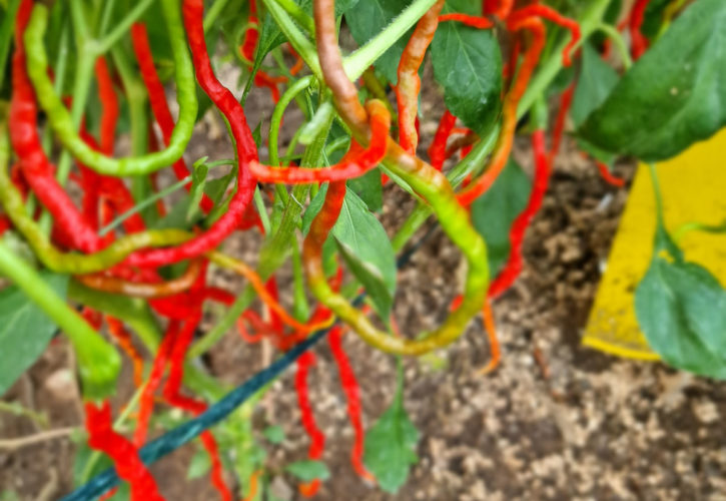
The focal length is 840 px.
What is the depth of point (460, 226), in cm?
47.4
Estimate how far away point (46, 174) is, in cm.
73.7
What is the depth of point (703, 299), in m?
0.854
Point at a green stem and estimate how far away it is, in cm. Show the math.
Pixel: (267, 251)
Edge pixels: (199, 355), (329, 122)
Apparent span = sqrt((329 - 199)^2 + (355 - 122)^2) = 267 px
True span ≈ 20.4 cm
Distance from the camera = focal length * true span / apparent span = 840 * 20.4 / 267 = 64.2 cm
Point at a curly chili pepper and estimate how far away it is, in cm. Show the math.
Pixel: (159, 101)
Edge pixels: (133, 25), (205, 211)
Apparent span = sqrt((205 - 133)^2 + (211 - 25)^2) = 199 px
True span ≈ 14.6 cm
Distance from the camera = focal length * true span / apparent span = 840 * 14.6 / 199 = 61.6 cm
